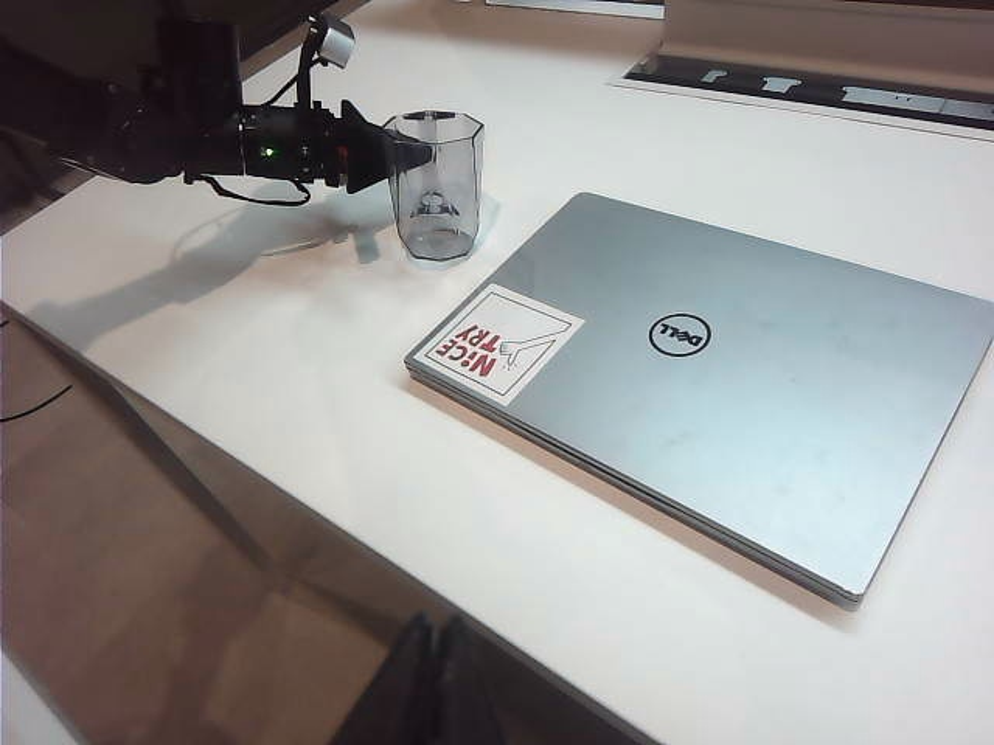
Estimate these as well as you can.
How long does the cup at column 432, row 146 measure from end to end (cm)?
About 11.8 cm
